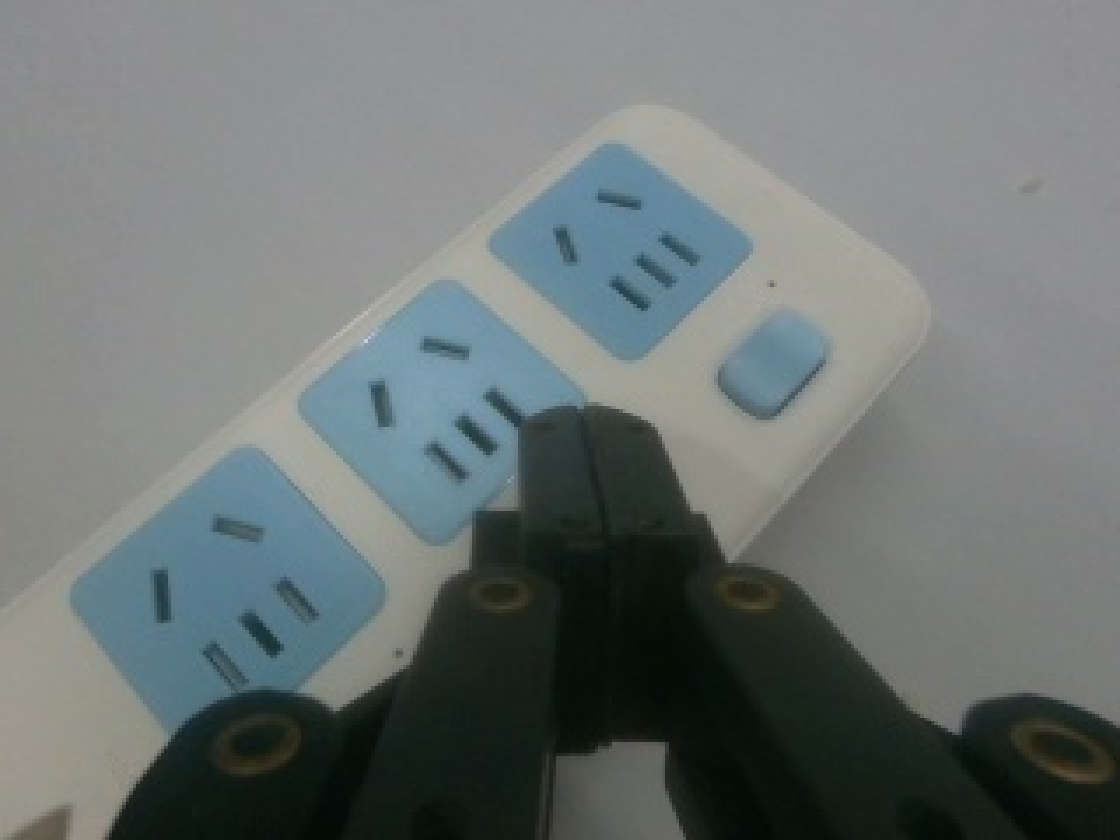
If a bug swapped left and right in a detector, which object would it wrongly call the left one, the power strip or the switch button seen at 771,362?
=> The switch button
Suppose a robot drags the power strip a little to the right. Relative to the image, is that away from the centre or toward the centre?
=> Toward the centre
